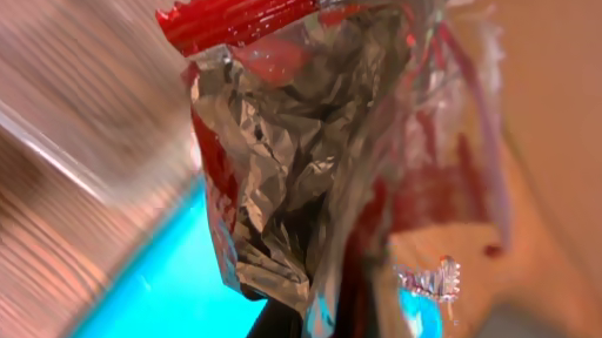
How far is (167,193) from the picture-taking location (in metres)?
0.30

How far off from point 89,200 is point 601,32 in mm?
393

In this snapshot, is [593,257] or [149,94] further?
[593,257]

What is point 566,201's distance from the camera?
0.43 metres

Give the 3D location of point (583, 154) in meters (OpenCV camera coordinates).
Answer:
(0.273, -0.014, 0.362)

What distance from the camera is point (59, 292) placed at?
10.99 inches

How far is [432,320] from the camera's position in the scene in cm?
40.8

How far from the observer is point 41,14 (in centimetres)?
25.4

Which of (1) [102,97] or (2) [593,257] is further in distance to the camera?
(2) [593,257]

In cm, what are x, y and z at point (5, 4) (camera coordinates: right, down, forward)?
(-19.3, -10.8, 24.6)

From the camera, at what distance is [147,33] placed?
28.0 centimetres

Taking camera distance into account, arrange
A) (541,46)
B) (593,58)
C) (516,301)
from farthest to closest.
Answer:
(516,301), (541,46), (593,58)

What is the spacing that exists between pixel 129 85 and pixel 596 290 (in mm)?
618

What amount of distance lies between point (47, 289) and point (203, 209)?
12.1 cm

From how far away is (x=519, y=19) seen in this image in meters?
0.31

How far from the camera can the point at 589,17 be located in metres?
0.27

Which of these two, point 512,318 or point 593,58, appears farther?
point 512,318

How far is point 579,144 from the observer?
35.9 cm

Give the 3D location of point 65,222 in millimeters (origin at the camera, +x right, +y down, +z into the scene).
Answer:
(-169, 38, 275)

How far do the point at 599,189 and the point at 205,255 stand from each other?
388 millimetres

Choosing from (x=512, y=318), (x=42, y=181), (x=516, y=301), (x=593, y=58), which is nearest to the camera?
(x=42, y=181)

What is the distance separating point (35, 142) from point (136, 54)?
0.302 ft

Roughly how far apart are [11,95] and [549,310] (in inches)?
23.46
